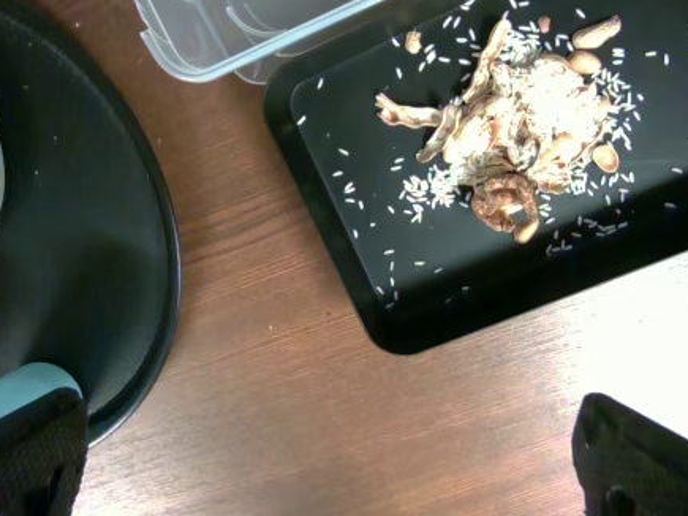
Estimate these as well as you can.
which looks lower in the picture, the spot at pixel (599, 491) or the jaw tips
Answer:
The spot at pixel (599, 491).
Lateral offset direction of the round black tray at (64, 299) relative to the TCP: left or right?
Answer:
Left.
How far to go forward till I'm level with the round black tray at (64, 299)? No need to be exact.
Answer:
~24 centimetres.
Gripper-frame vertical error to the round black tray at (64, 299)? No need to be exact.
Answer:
Down by 13 centimetres.
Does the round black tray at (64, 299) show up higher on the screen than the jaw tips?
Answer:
Yes.
